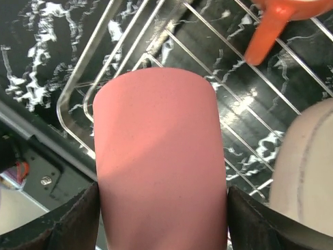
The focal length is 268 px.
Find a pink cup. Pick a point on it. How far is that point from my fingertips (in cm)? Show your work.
Where the fingertips would meet: at (165, 189), depth ≈ 14.9 cm
Pink cup: at (159, 186), depth ≈ 11.9 cm
Ahead = object depth - fingertip depth = 11.9 - 14.9 = -3.0 cm
Right of the fingertips ≈ -0.2 cm
Down from the fingertips ≈ -0.5 cm
Total distance = √(ahead² + right² + down²) = √((-3.0)² + (-0.2)² + (-0.5)²) = 3.0 cm
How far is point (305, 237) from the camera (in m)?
0.076
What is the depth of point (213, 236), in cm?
12.1
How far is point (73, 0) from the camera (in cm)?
29.8
